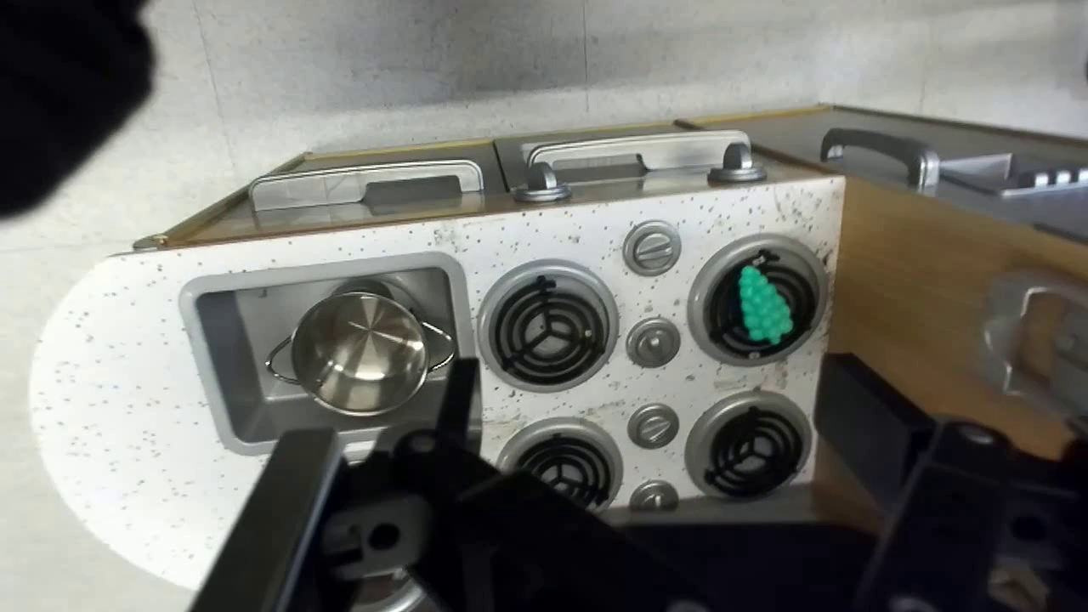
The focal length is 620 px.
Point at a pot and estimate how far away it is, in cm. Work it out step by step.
Location: (357, 342)
Edge pixels: (301, 318), (417, 390)
Span in pixels = √((417 − 301)² + (390 − 318)²) = 137 px
Physical span ≈ 12.8 cm
Distance = focal length × physical span / span in pixels = 620 × 12.8 / 137 = 57.9 cm
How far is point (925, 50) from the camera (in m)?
1.089
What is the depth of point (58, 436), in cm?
58.4
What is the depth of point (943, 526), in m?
0.086
